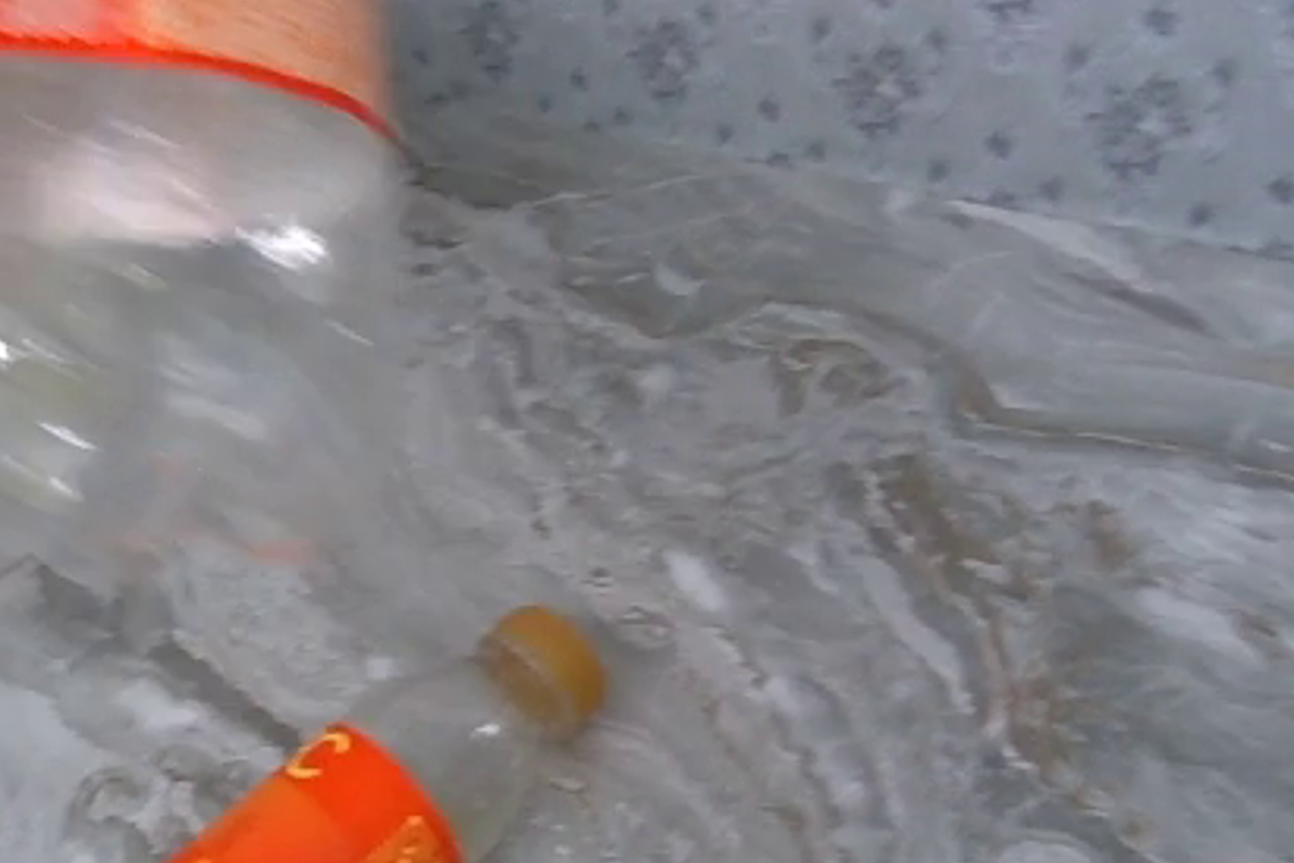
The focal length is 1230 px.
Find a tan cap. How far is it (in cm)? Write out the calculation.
Pixel: (538, 654)
Opposite edges: (500, 619), (596, 715)
Apparent size = √((596 − 500)² + (715 − 619)²) = 136 px
Real size ≈ 4.1 cm
Depth = focal length × real size / apparent size = 1230 × 4.1 / 136 = 37.1 cm
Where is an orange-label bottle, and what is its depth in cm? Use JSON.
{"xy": [334, 858], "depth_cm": 31.5}
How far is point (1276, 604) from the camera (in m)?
0.376
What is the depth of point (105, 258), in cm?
12.3
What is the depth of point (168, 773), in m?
0.414
